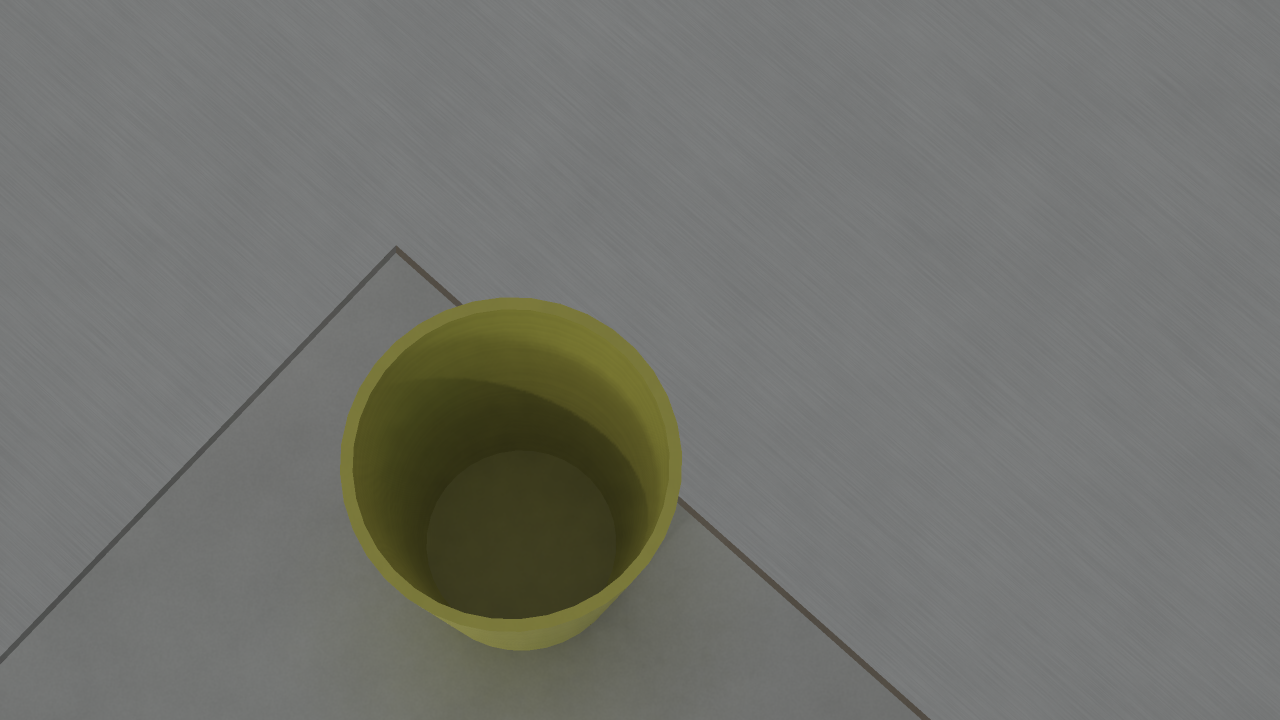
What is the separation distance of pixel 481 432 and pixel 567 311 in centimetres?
8.7

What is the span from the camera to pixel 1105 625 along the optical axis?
1.751 m

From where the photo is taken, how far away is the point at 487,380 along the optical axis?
828 mm

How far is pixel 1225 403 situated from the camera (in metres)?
1.781

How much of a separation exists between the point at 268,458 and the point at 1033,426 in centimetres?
94.6

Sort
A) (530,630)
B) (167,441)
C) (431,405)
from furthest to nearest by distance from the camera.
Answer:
(167,441)
(431,405)
(530,630)

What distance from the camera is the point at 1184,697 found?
174.2cm

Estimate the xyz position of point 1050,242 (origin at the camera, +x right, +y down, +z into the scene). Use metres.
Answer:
(0.226, -0.065, 1.802)

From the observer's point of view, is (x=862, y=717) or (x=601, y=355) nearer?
(x=601, y=355)

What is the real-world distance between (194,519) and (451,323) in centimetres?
13.2

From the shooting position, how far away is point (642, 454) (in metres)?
0.814

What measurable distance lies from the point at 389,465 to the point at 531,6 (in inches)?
40.87

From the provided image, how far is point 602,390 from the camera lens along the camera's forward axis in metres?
0.814

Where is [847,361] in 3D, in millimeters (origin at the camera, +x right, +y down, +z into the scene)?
(113, 1, 1784)

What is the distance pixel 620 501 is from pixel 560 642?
0.042 metres

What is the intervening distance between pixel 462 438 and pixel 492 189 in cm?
95.4

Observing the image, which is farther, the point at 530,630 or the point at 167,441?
the point at 167,441

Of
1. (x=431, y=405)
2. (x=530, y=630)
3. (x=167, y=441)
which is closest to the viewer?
(x=530, y=630)

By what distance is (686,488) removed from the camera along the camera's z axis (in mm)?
1766

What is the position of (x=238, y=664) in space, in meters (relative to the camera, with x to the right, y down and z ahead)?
(-0.107, 0.081, 0.871)

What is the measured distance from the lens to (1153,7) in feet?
6.021

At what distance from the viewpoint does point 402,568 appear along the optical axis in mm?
802
